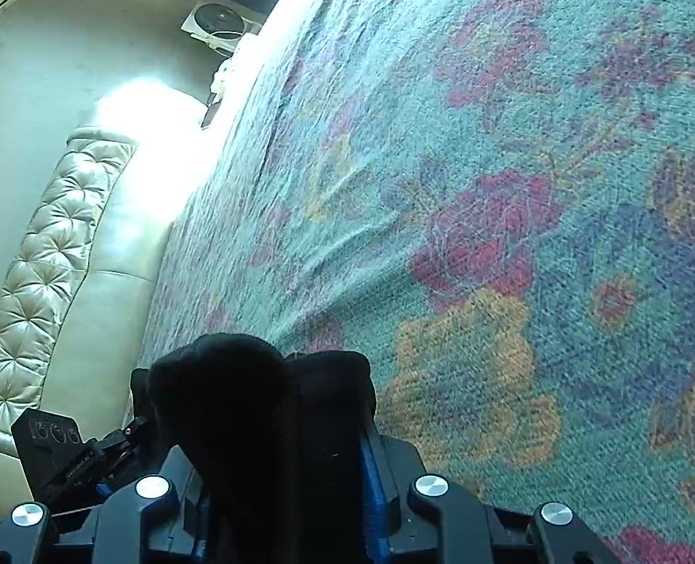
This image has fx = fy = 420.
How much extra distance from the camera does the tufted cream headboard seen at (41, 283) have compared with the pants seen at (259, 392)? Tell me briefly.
The tufted cream headboard seen at (41, 283) sits 1047 mm further back.
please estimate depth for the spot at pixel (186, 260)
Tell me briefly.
About 893 mm.
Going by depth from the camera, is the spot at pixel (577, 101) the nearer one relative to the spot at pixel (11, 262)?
Yes.
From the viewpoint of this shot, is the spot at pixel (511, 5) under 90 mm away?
No.
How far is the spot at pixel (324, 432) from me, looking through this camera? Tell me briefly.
Roughly 105 mm.
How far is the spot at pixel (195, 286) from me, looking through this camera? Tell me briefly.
694 mm from the camera.
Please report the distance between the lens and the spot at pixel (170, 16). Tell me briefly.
2388 mm.
